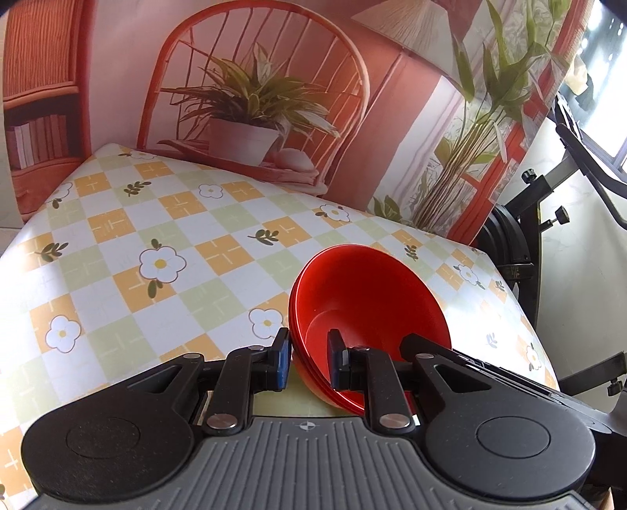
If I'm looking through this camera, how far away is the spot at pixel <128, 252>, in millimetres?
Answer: 309 millimetres
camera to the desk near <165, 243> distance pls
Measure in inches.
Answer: 13.4 inches
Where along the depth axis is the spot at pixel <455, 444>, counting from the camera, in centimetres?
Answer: 4.8 centimetres
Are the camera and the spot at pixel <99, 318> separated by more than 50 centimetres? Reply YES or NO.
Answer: NO
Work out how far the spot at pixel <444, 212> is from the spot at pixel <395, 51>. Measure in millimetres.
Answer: 474 millimetres
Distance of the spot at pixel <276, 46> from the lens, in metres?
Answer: 0.398 metres
